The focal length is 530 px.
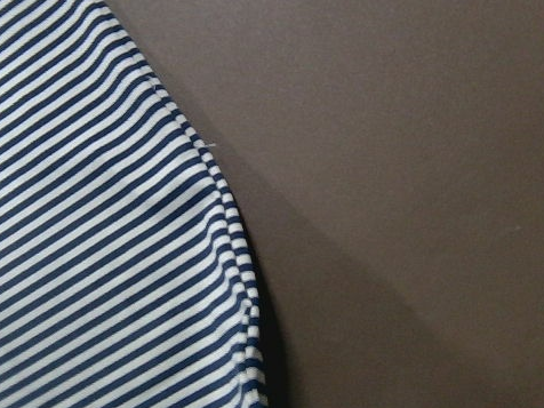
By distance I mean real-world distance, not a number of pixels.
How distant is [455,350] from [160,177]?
0.407 feet

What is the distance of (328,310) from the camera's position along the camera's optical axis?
7.69 inches

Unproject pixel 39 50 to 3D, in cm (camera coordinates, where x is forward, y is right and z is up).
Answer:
(21.4, -9.7, 6.4)

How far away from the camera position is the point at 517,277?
0.617 ft

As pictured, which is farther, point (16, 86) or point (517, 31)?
point (16, 86)

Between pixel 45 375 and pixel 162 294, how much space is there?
58mm

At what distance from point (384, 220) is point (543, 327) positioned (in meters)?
0.06

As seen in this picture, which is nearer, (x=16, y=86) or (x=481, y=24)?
(x=481, y=24)

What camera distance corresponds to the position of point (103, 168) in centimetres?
20.6

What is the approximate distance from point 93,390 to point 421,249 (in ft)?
0.44

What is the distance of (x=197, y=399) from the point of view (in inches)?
7.52

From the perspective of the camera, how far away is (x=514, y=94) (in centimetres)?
19.1

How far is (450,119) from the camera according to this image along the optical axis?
19.4 centimetres

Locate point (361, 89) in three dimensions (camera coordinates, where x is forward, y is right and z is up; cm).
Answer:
(19.8, 3.3, 4.2)

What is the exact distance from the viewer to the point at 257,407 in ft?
0.58

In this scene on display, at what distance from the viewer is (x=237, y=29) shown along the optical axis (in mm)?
206

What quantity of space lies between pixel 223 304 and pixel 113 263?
0.05 metres

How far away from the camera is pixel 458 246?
0.19m

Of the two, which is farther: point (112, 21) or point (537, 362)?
point (112, 21)

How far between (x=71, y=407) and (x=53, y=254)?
0.195 ft

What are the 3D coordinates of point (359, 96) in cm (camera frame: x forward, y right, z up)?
(19.8, 3.2, 4.0)
